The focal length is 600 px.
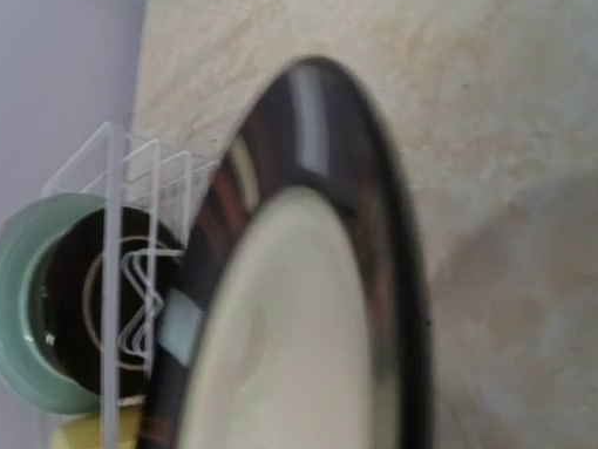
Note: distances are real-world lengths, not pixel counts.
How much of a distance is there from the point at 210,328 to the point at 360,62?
0.723 ft

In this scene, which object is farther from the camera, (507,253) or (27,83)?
(27,83)

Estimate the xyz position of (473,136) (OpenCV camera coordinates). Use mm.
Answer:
(87, -44, 291)

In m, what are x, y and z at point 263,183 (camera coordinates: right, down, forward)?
(-0.011, -0.013, 0.191)

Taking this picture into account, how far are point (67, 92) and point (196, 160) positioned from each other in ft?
1.003

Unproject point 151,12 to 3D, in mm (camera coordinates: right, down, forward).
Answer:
(-199, -286, 767)

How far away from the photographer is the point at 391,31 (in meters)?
0.349

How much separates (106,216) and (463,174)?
0.919 feet

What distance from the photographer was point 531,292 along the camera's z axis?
10.04 inches

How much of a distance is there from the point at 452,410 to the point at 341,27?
0.254 meters

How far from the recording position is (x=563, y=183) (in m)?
0.245

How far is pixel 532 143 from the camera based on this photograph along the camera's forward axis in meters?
0.260

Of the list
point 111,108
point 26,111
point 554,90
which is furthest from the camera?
point 111,108

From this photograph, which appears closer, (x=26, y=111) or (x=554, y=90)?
(x=554, y=90)

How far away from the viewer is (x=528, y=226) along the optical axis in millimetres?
259

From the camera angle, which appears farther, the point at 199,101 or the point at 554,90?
the point at 199,101

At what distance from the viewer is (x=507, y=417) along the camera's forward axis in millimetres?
259

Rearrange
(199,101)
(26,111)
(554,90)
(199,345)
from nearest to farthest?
1. (199,345)
2. (554,90)
3. (199,101)
4. (26,111)

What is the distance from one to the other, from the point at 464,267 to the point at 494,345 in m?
0.041

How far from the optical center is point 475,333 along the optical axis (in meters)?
0.280

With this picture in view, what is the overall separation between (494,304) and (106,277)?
26.5 centimetres

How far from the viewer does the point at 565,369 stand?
0.776ft

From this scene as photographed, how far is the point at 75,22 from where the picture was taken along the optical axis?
30.51 inches
